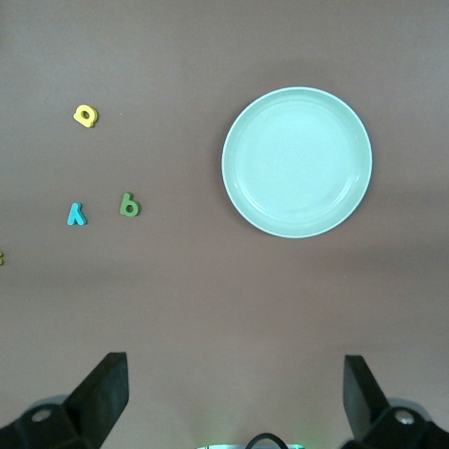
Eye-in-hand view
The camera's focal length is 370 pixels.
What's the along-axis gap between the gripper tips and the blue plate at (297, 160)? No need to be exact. 356mm
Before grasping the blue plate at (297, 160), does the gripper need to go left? no
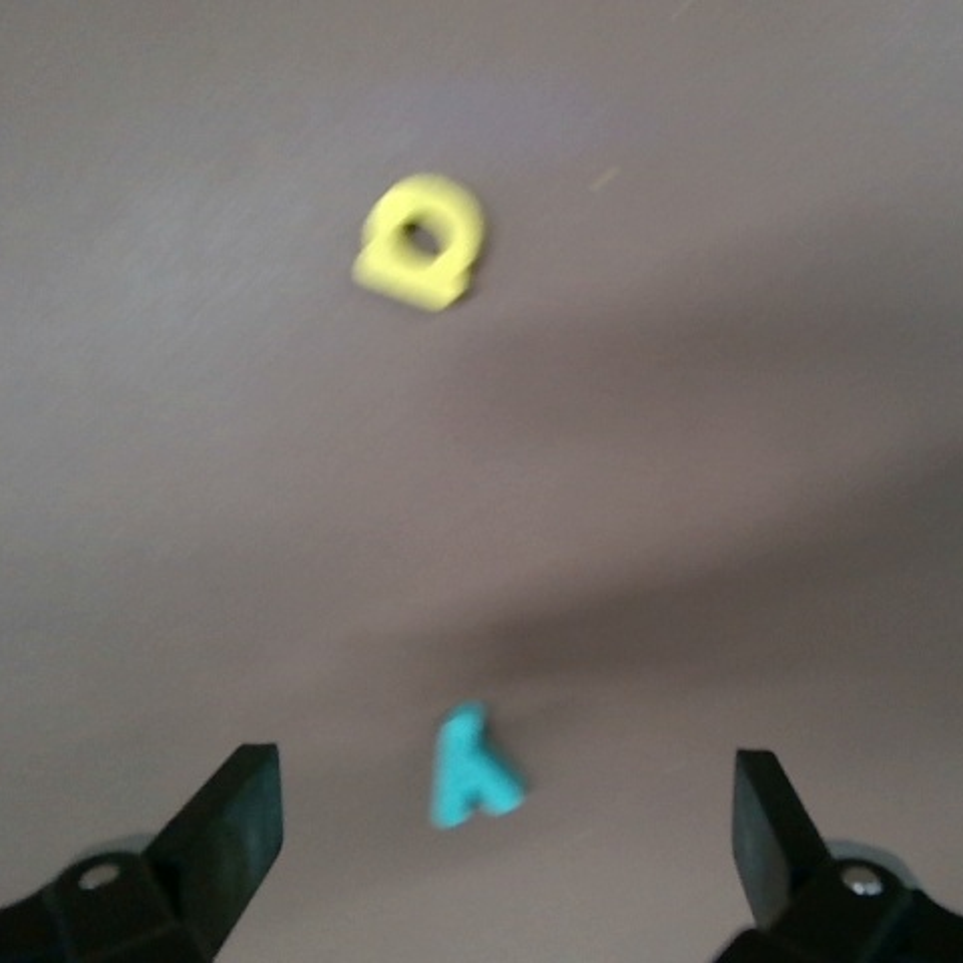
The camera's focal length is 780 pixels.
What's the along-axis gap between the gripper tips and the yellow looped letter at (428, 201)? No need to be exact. 27mm
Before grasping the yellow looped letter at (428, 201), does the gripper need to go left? yes
